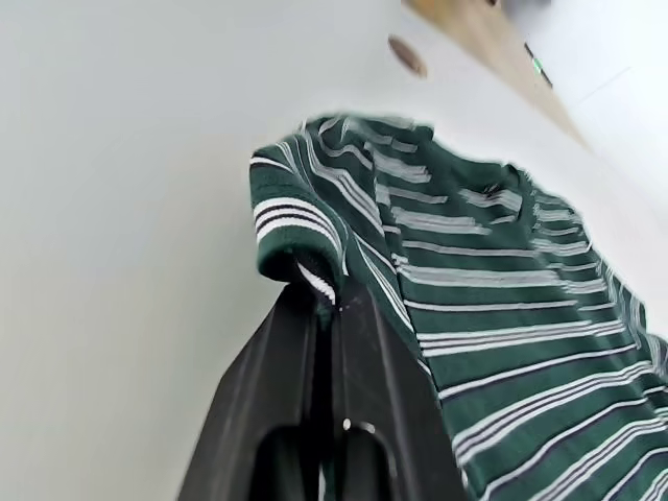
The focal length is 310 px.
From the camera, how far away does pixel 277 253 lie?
0.07 metres

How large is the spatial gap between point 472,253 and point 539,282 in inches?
2.49

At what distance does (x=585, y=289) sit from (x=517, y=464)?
19.1 cm

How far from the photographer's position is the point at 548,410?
0.538ft

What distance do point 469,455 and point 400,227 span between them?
11.1 cm

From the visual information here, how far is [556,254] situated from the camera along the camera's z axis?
265 millimetres

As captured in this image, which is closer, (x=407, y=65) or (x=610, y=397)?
(x=610, y=397)

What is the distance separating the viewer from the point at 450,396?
13.4cm

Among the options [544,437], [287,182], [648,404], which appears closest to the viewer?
[287,182]

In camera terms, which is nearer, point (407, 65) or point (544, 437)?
point (544, 437)

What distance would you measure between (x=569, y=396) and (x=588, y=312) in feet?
0.31

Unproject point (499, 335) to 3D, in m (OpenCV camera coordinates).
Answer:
(0.089, 0.037, 0.173)

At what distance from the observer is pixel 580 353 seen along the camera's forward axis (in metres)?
0.21

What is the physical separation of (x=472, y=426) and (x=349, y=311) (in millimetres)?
102

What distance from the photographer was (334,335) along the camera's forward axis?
65 millimetres

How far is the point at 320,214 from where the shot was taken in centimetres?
8.9

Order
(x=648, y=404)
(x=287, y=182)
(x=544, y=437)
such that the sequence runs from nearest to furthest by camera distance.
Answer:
(x=287, y=182) → (x=544, y=437) → (x=648, y=404)

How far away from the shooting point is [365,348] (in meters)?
0.06

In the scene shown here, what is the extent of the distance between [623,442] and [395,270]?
0.584ft

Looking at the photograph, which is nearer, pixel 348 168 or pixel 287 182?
pixel 287 182

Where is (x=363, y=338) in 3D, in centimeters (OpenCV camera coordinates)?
(0.5, 1.4, 6.3)

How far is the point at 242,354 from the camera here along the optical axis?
64 mm

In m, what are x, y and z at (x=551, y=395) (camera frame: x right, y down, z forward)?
(0.116, 0.069, 0.171)
